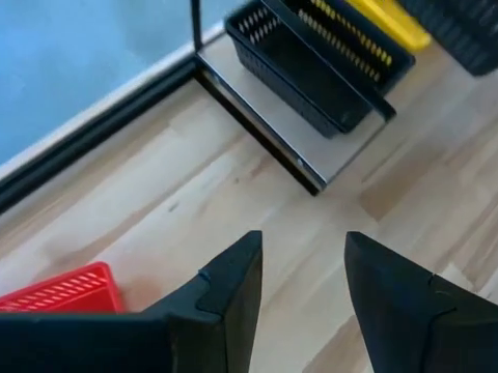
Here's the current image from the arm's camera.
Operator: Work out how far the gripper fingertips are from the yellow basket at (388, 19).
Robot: Estimated at 12.1 in.
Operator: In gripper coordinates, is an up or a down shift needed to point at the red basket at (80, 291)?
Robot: In gripper coordinates, pointing straight at the red basket at (80, 291) requires the gripper to move down.
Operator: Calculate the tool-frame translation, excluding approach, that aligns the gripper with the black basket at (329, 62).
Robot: Shift 0.9 in to the right and 2.3 in up.
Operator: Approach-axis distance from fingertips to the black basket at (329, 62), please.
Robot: Around 5.4 in to go.
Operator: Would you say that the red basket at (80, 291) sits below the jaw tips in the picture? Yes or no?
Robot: Yes.
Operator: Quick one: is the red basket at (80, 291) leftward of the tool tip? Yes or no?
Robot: yes
